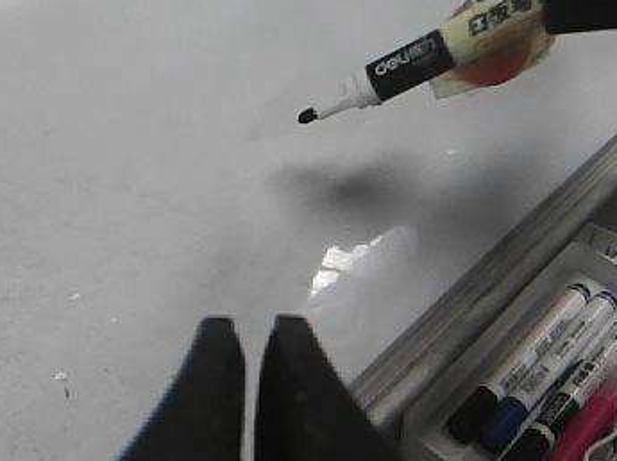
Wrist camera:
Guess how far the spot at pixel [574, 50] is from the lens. Around 43.7 centimetres.
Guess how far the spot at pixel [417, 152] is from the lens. Around 36.8 centimetres.
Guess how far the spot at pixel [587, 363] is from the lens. Around 54.0 centimetres.
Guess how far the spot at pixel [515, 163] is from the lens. Around 39.6 centimetres.
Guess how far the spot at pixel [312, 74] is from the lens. Around 34.5 centimetres.
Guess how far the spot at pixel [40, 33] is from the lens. Around 28.6 centimetres.
